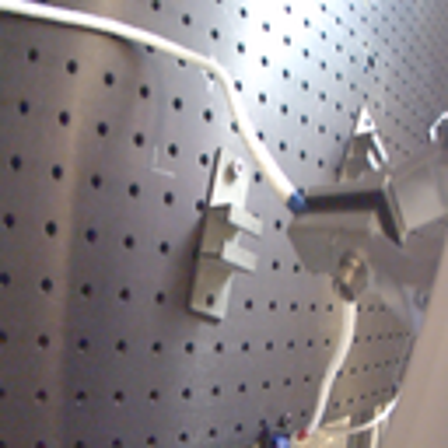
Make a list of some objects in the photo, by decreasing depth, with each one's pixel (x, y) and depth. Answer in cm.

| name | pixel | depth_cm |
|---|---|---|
| metal bracket | [365, 152] | 33.5 |
| metal bracket | [225, 218] | 23.4 |
| metal pegboard | [106, 145] | 21.2 |

